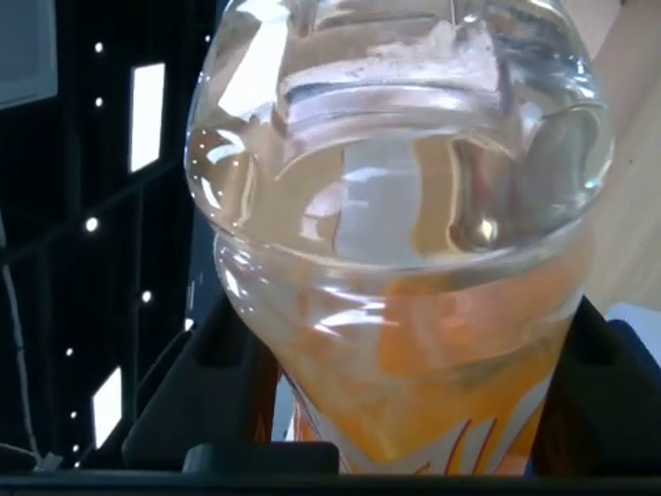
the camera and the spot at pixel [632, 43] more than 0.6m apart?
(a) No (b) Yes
a

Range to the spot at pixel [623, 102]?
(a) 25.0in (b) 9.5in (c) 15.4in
c

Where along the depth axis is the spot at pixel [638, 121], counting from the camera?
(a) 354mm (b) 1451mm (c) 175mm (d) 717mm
a

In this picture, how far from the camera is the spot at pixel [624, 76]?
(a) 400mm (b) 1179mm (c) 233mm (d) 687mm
a

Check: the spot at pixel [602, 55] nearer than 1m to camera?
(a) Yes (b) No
a

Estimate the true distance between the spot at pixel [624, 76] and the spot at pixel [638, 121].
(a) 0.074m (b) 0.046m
a

